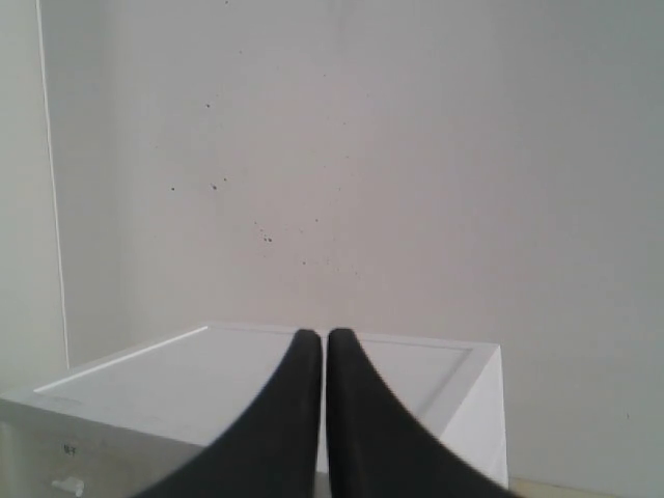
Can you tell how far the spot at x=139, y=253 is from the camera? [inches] 38.1
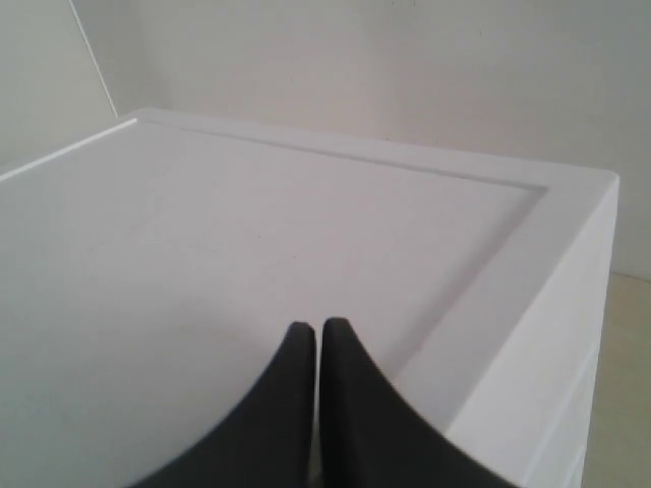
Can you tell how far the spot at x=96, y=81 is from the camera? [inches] 37.9
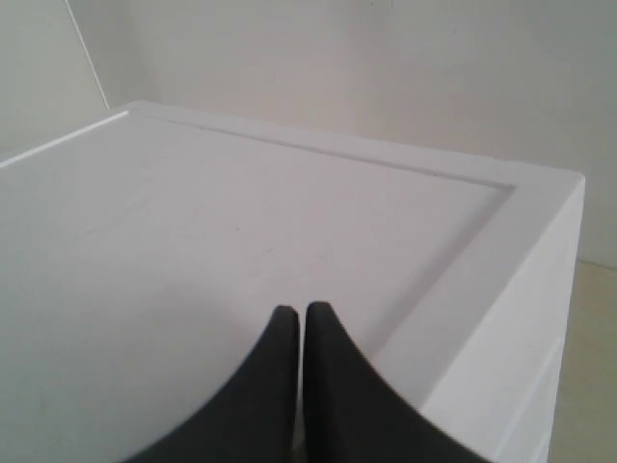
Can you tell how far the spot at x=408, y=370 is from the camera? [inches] 4.5
